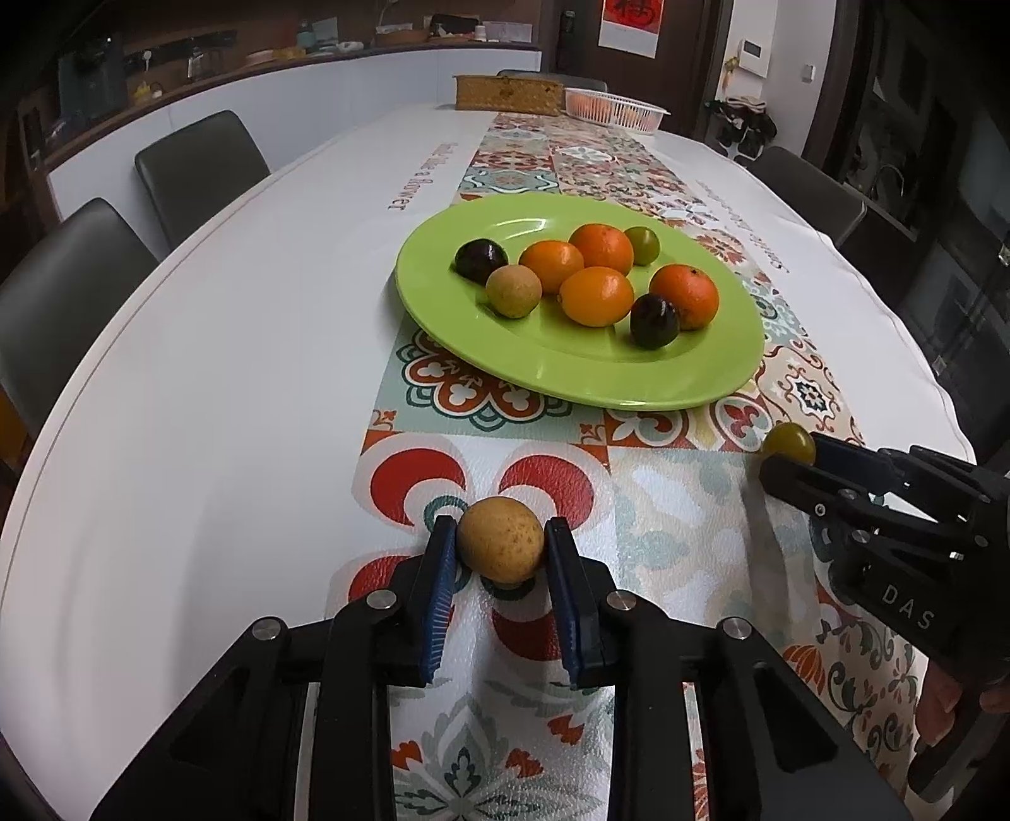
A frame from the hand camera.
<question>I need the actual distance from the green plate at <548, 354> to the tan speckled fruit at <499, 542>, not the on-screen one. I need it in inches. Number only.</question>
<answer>3.5</answer>
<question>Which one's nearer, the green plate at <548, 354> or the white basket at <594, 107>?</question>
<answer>green plate</answer>
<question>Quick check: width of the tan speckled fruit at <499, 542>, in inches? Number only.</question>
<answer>1.1</answer>
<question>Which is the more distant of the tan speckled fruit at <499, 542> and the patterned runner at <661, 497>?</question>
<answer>patterned runner</answer>
